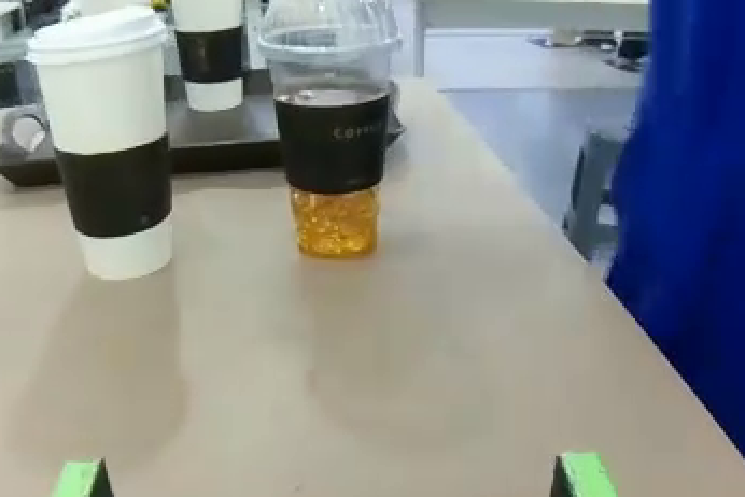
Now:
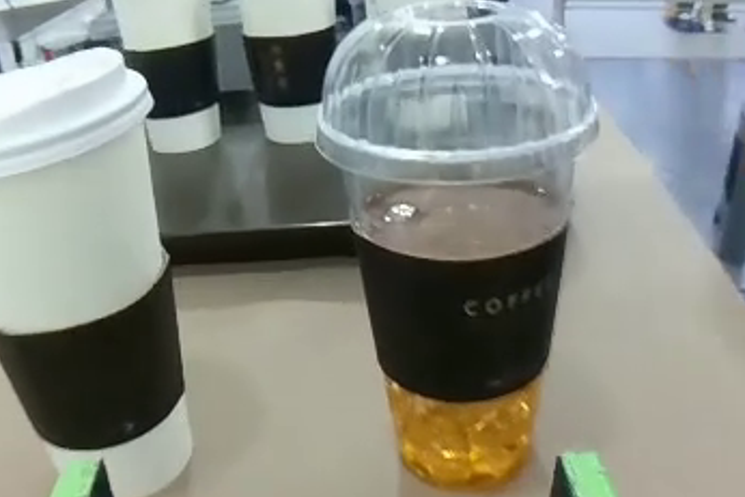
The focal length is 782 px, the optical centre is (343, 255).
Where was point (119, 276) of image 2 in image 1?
[145, 127]
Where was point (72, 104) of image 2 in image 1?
[134, 27]
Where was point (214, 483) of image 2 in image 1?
[187, 266]
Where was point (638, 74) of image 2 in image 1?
[497, 102]
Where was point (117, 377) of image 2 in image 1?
[140, 186]
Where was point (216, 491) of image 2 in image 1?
[190, 269]
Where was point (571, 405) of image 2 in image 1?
[402, 227]
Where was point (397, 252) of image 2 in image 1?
[299, 106]
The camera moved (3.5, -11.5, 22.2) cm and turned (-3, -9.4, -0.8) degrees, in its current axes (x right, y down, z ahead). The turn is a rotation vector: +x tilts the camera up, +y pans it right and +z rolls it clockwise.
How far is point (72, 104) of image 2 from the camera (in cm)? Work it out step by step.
Match in image 1: (134, 27)
Lens distortion: too large to triangulate
Depth by eye ≈ 23.2 cm
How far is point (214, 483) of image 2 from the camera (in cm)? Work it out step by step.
Match in image 1: (187, 266)
Lens distortion: too large to triangulate
Depth by eye ≈ 31.1 cm
